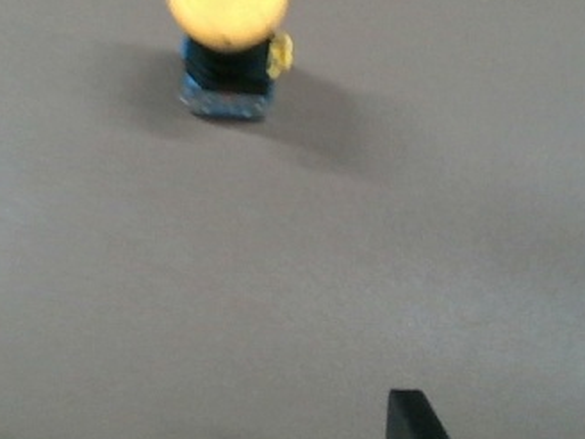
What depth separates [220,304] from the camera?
0.261 m

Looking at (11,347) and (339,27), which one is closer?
(11,347)

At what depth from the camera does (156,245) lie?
26.5 cm

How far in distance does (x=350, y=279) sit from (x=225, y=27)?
4.31 inches

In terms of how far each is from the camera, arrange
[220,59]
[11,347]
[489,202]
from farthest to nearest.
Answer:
[489,202], [11,347], [220,59]

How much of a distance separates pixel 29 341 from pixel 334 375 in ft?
0.373

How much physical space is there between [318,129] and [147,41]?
82 millimetres

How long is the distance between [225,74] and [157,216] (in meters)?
0.063

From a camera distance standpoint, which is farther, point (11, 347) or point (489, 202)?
point (489, 202)

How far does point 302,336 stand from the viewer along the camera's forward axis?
0.854 ft

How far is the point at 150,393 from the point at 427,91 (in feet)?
0.526

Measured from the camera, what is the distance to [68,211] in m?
0.266

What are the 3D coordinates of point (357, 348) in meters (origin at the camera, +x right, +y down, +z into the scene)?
(0.023, 0.047, 0.260)

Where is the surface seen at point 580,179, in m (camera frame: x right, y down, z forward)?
(0.112, -0.016, 0.280)

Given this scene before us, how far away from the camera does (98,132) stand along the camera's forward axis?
0.900 feet

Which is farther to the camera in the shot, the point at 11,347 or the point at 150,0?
the point at 150,0

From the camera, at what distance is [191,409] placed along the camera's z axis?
25.2 centimetres

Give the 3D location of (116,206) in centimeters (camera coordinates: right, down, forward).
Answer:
(-6.9, -0.5, 26.8)

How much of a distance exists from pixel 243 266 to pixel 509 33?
0.487ft

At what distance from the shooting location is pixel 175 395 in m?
0.253

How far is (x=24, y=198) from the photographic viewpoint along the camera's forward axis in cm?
26.7

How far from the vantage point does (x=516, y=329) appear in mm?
265

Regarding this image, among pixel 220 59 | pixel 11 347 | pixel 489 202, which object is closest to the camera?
pixel 220 59
